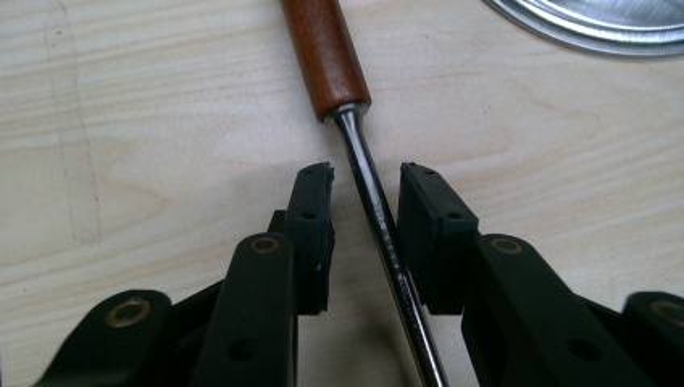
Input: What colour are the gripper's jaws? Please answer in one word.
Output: Black
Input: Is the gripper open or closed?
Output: The gripper is open.
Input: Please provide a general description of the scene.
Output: A utensil or tool with a wooden handle and a shiny metal shaft lies on a light surface with a wood-grain pattern, and its shaft passes between the two jaws of a gripper. Part of a round, shiny metal object is visible in the upper right corner, and a strip resembling clear tape is on the surface at the left.
Input: the depth at the steel shaft at (379, 234)? Answer in millimetres. Answer in JSON.
Output: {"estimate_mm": 94}
